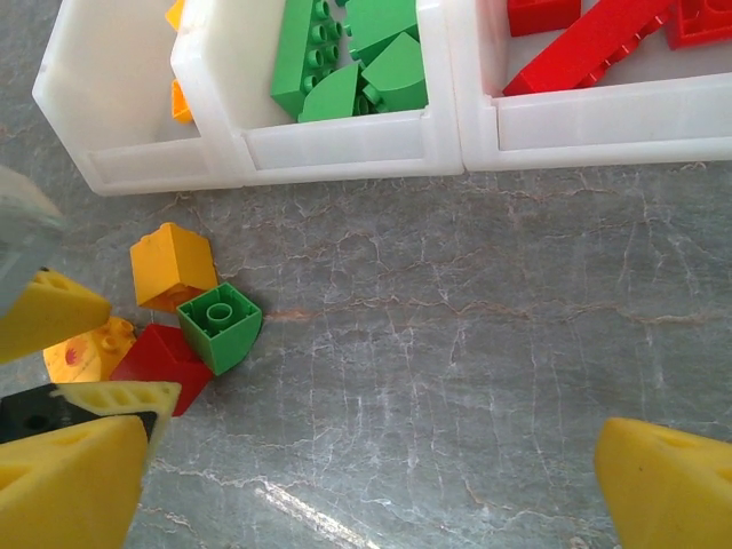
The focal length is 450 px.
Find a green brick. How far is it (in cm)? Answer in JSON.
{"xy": [220, 320], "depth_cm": 23.0}
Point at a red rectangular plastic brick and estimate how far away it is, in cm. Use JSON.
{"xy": [609, 33], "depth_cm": 17.2}
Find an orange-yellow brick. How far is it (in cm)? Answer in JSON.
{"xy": [174, 271], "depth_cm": 23.9}
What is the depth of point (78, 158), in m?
0.272
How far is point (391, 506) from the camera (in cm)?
19.5
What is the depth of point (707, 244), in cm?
17.1
